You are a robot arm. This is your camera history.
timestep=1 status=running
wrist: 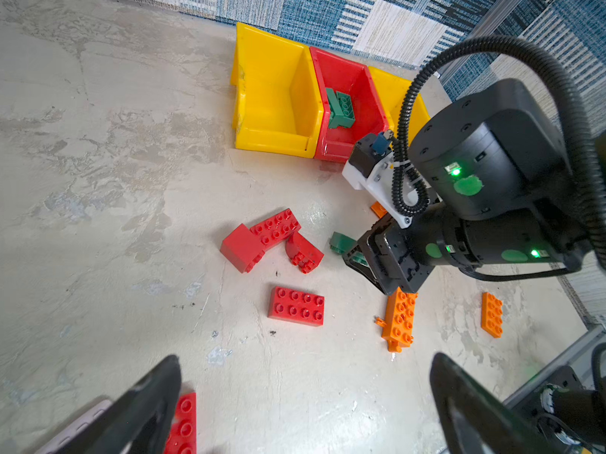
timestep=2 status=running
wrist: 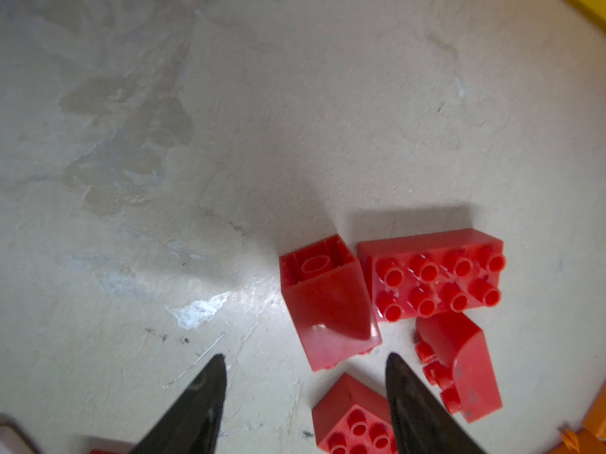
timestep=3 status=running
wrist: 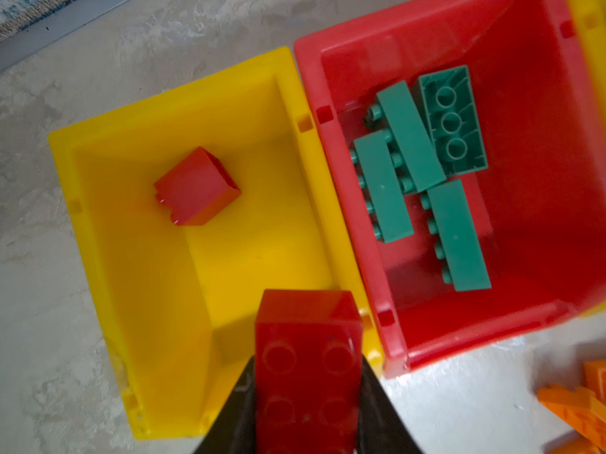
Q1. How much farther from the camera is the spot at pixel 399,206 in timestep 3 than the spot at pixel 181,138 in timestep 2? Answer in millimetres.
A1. 49 mm.

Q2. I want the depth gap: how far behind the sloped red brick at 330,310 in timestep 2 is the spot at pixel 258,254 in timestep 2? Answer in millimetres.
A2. 22 mm.

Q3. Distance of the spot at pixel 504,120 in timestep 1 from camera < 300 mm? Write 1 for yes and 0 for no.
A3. 1

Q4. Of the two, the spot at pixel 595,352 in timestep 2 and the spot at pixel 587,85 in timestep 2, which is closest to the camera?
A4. The spot at pixel 587,85 in timestep 2.

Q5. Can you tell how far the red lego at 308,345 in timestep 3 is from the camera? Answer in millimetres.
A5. 72 mm.

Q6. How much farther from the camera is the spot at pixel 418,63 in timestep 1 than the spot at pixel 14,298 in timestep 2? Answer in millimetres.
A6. 638 mm.

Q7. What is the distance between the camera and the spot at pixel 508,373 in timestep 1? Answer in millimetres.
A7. 409 mm.

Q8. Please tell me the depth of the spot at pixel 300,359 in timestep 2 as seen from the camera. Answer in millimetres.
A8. 143 mm.

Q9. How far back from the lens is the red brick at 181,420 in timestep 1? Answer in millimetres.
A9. 224 mm.

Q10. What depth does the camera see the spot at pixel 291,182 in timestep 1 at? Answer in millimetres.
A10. 393 mm.

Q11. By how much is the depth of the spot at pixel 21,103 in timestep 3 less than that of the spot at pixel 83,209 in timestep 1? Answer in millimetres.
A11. 75 mm.

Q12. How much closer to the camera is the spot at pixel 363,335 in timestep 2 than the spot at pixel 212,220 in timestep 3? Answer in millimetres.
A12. 86 mm.

